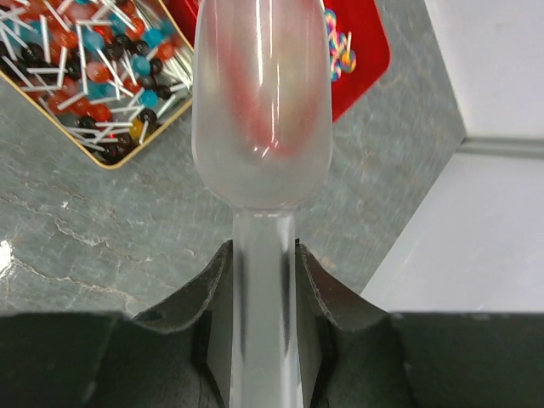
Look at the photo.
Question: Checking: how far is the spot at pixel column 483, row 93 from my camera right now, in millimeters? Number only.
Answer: 543

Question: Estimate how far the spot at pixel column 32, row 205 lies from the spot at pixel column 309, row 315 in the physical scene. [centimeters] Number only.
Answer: 27.0

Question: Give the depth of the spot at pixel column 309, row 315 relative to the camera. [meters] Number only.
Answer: 0.080

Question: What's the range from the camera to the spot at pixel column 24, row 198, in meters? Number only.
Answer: 0.257

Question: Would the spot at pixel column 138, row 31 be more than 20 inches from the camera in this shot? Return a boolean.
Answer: false

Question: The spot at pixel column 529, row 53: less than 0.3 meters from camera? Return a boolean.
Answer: false

